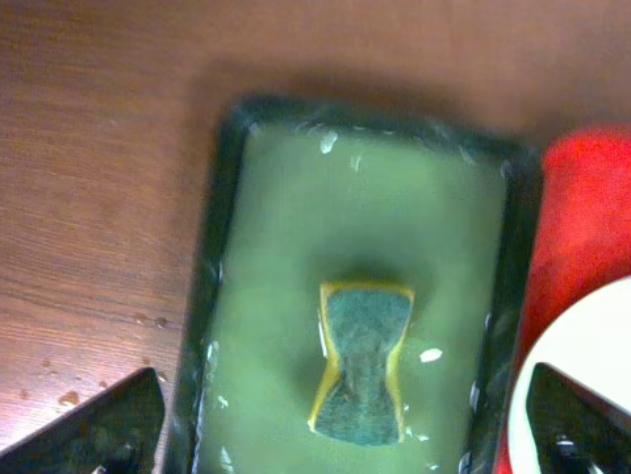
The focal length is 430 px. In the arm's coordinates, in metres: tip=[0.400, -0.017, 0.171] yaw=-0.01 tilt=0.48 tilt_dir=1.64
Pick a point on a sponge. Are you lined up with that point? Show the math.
Sponge: pixel (366, 308)
Going straight down, the gripper lands at: (358, 301)
Gap right in the picture ~ 0.004 m
Gap up in the picture ~ -0.004 m
Picture right, in the arm's axes = (cos(yaw), sin(yaw)) = (cos(-0.01), sin(-0.01)) = (1.000, -0.010)
Picture up, in the arm's axes = (-sin(yaw), cos(yaw)) = (0.010, 1.000)
Move = gap right * picture right + gap up * picture up = 0.004 * (1.000, -0.010) + (-0.004) * (0.010, 1.000) = (0.004, -0.004) m
Target = tip + move = (0.400, -0.017) + (0.004, -0.004) = (0.404, -0.021) m
Distance to move = sqrt(0.004**2 + (-0.004)**2) = 0.006 m
Lined up (within 0.02 m)? 0.006 < 0.02, so yes
